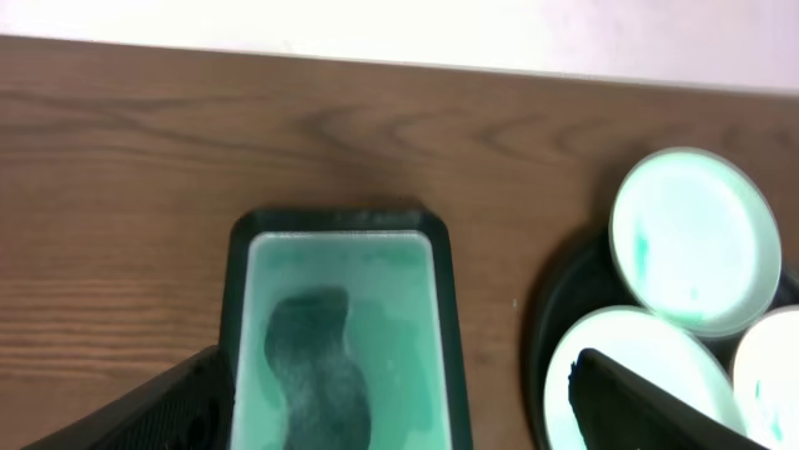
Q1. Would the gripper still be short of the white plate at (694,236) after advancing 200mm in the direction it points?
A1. Yes

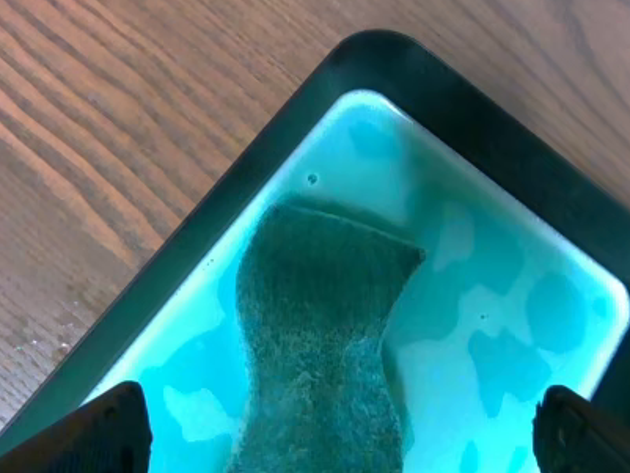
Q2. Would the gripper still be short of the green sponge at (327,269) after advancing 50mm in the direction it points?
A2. Yes

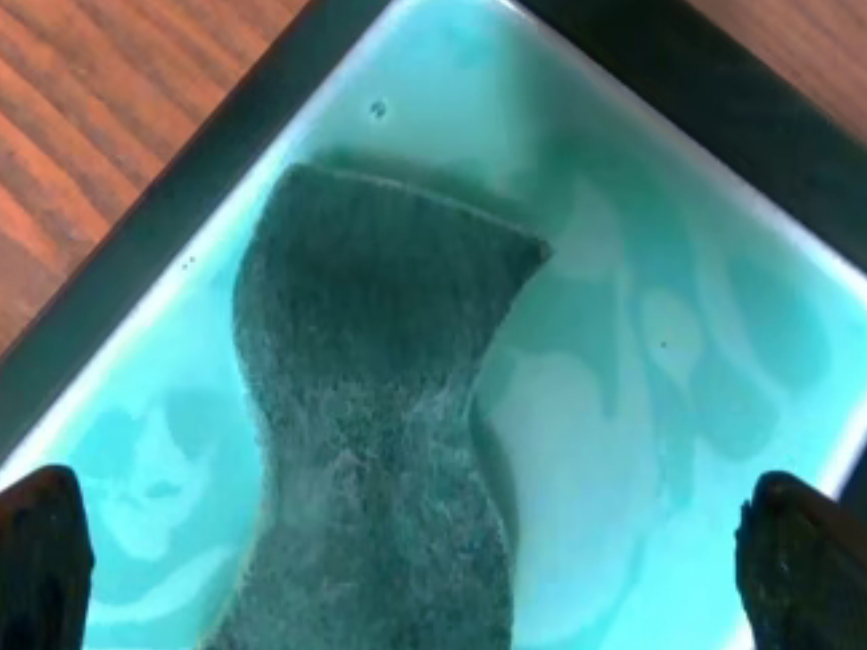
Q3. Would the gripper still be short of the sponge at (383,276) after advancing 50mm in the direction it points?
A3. Yes

